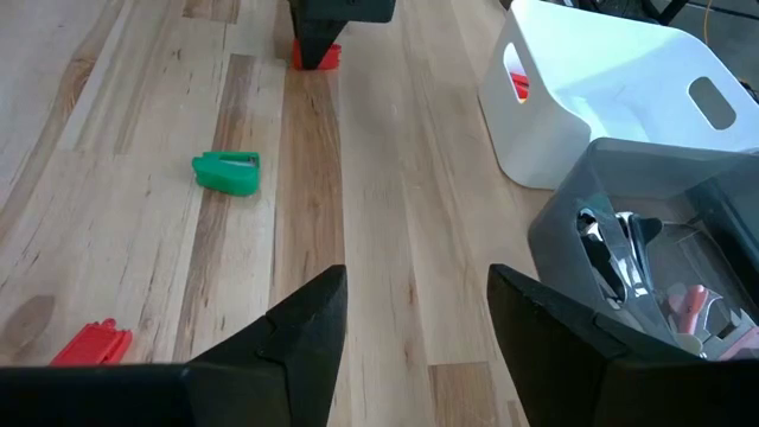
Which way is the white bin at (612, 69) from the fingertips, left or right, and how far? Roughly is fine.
21 cm to the right
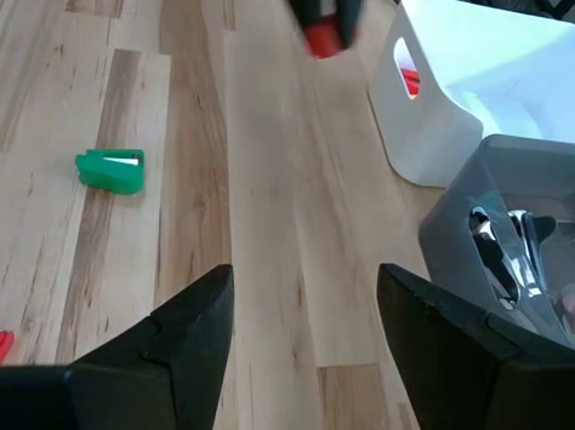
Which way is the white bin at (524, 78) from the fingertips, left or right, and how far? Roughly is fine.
23 cm to the right
